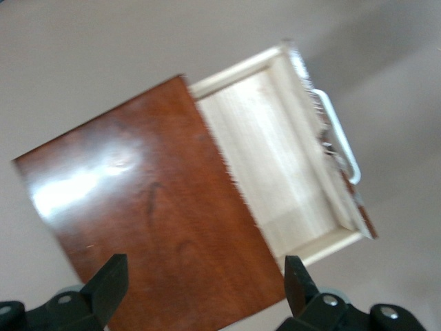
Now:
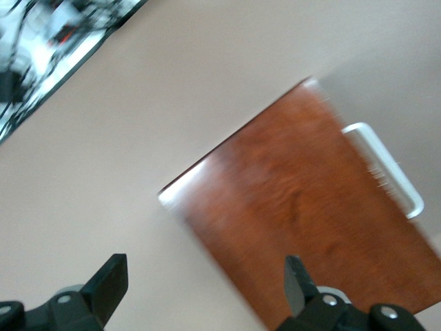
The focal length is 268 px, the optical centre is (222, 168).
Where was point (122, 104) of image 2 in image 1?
[14, 69]
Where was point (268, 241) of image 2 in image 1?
[121, 229]
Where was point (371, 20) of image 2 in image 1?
[274, 46]
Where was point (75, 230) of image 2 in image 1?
out of view
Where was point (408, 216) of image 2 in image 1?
[256, 221]
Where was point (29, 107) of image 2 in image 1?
out of view
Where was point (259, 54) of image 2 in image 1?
[169, 52]
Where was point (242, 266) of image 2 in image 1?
[91, 254]
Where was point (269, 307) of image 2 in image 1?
hidden
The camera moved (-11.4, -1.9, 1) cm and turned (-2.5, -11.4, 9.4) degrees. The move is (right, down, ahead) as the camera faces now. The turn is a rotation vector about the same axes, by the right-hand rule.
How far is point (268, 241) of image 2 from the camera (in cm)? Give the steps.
In image 1: (121, 229)
Lens distortion: small
Without the rotation = (121, 229) rotated by (2.5, 11.4, -9.4) degrees = (188, 225)
Disparity in x = 188 - 268 = -80 px
Pixels from centre = 188 - 222 = -34 px
Depth = (focal length * move right - pixels from centre * move ahead) / disparity = (268 * (-11.4) - (-34) * 1) / (-80) = (-3055.2 - (-34)) / (-80) = -3021.2 / (-80) = 37.8 cm
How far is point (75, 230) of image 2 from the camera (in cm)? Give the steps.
In image 1: out of view, so can't triangulate
Estimated depth ~ 66.9 cm
